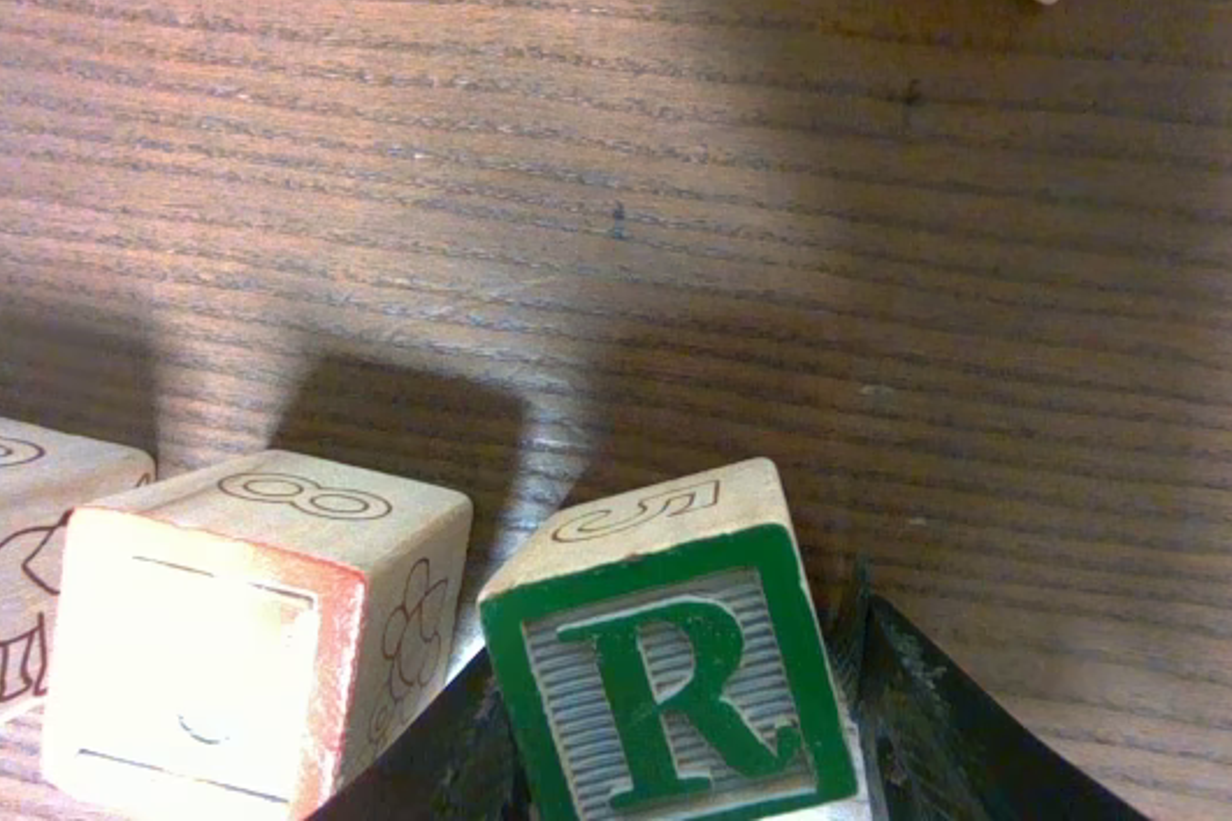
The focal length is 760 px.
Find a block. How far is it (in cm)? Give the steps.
Position in the image: (650, 625)
Opposite edges: (506, 706), (815, 623)
Size in the image = √((815 − 506)² + (706 − 623)²) = 320 px
True size ≈ 2.9 cm
Distance = focal length × true size ÷ size in the image = 760 × 2.9 ÷ 320 = 6.9 cm
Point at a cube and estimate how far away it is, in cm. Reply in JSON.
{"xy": [26, 471], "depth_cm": 8.6}
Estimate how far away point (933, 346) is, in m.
0.09
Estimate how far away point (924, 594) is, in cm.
9.7
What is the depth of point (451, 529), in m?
0.09
